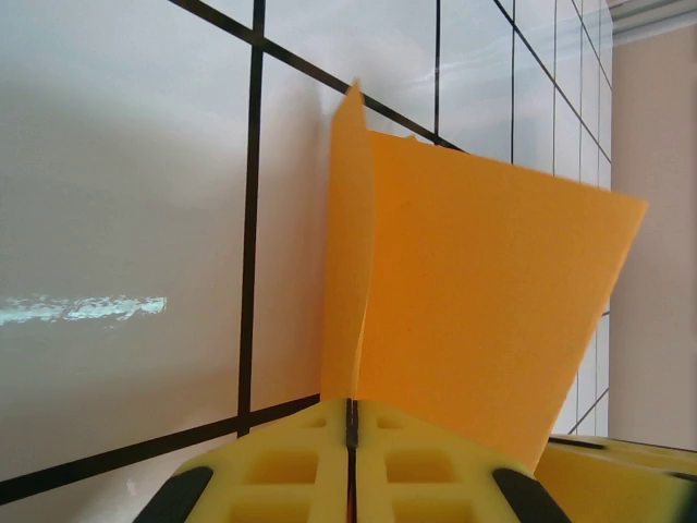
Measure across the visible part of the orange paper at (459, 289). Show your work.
Physical size ≈ 7.4 cm
Edges: (328, 238), (588, 340)
Size in pixels = √((588 - 328)² + (340 - 238)²) = 279 px
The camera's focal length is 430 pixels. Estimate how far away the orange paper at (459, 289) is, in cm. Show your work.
Distance from the camera = focal length · physical size / size in pixels = 430 · 7.4 / 279 = 11.4 cm
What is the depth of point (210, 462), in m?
0.07
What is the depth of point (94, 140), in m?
0.08
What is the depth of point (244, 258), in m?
0.11
